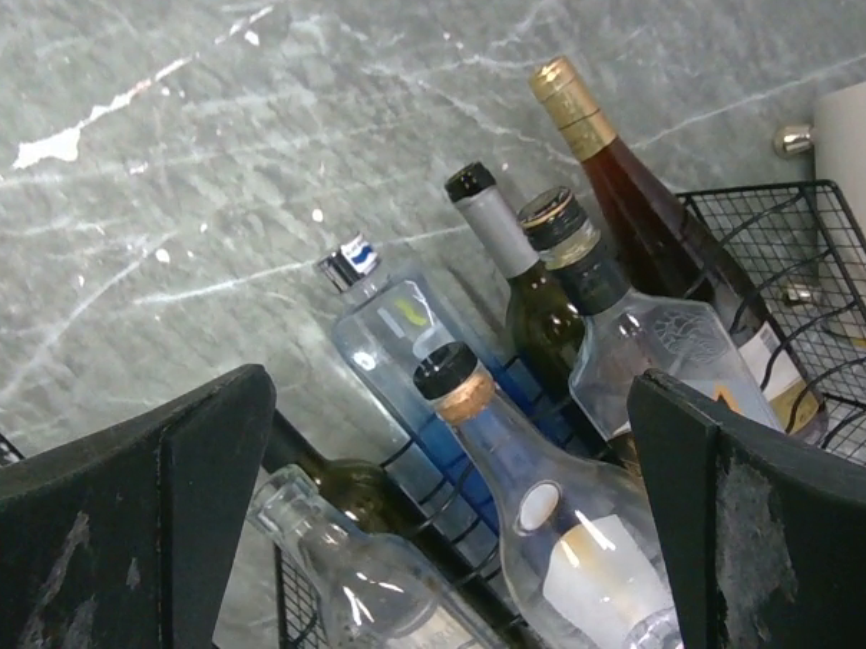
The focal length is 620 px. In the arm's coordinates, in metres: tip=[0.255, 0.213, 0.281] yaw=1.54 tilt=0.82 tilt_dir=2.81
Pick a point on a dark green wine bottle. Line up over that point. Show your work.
Dark green wine bottle: at (354, 483)
Spot straight below the gripper: (353, 300)
Gap right in the image ~ -0.001 m
Gap up in the image ~ -0.108 m
Image right, in the arm's axes = (cos(yaw), sin(yaw)) = (cos(1.54), sin(1.54)) = (0.031, 1.000)
Image up, in the arm's axes = (-sin(yaw), cos(yaw)) = (-1.000, 0.031)
Move = gap right * image right + gap up * image up = -0.001 * (0.031, 1.000) + (-0.108) * (-1.000, 0.031) = (0.108, -0.004) m
Target = tip + move = (0.255, 0.213) + (0.108, -0.004) = (0.363, 0.209) m
Distance to move = sqrt(0.108**2 + (-0.004)**2) = 0.108 m
Lined up already (within 0.02 m)? 0.108 >= 0.02, so no
